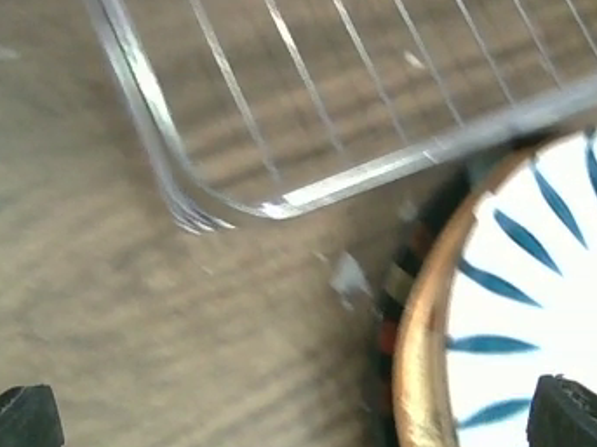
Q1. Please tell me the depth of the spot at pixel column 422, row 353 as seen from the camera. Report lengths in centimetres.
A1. 25 cm

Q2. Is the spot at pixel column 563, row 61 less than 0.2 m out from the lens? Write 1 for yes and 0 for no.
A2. 0

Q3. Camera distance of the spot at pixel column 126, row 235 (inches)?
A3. 10 in

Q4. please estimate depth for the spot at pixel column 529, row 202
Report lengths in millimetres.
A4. 277 mm

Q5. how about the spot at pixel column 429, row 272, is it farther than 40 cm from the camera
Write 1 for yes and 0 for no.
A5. 0

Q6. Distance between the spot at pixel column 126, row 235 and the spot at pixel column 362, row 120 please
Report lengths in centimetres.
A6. 12 cm

